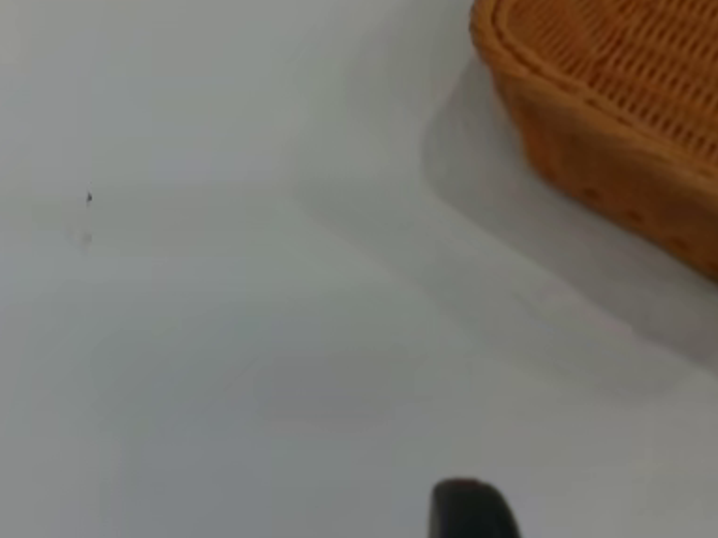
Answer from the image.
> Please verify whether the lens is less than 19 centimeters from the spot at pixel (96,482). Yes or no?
no
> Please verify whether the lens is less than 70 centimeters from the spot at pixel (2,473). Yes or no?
yes
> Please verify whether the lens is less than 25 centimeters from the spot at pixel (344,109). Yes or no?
no
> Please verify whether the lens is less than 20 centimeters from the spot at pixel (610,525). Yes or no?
yes
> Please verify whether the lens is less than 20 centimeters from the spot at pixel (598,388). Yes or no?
no
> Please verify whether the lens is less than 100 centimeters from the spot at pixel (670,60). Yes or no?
yes
